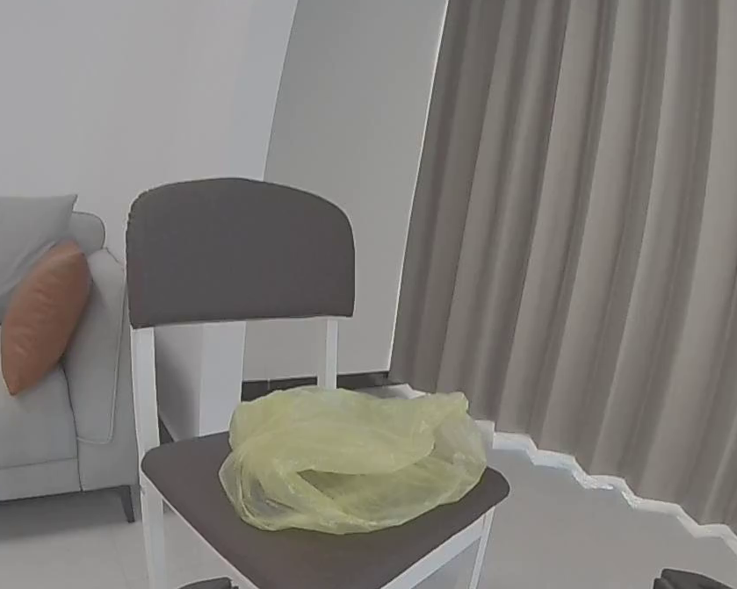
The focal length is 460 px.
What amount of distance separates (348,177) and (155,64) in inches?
38.51

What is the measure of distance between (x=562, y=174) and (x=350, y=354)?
51.30 inches

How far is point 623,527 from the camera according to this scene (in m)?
1.179

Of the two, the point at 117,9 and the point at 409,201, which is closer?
the point at 117,9

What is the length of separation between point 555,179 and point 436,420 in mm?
1498

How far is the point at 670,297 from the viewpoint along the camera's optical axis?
54.02 inches

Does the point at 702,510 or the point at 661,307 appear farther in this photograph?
the point at 661,307

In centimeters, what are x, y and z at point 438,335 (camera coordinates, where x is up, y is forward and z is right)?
(-20.3, 223.2, 34.5)

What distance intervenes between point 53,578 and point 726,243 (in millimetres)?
2062

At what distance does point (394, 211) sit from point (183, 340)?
140.7cm

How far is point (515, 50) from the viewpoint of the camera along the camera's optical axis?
6.441 feet

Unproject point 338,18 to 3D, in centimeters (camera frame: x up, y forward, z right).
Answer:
(128.2, 199.5, -16.4)

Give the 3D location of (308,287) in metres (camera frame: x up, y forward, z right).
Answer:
(0.012, 0.757, -0.098)

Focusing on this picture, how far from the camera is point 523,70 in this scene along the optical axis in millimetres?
1917

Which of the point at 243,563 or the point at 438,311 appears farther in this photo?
the point at 438,311

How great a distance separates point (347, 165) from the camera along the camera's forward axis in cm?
215.4

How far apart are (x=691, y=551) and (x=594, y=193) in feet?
4.281

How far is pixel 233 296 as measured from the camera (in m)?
0.663

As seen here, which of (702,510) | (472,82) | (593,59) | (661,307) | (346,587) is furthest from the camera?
(472,82)

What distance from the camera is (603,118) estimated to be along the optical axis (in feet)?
5.154

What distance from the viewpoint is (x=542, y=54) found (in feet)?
6.008

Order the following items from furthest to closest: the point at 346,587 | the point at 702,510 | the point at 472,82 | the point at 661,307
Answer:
the point at 472,82 → the point at 661,307 → the point at 702,510 → the point at 346,587

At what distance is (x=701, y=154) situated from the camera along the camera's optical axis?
1.280 metres
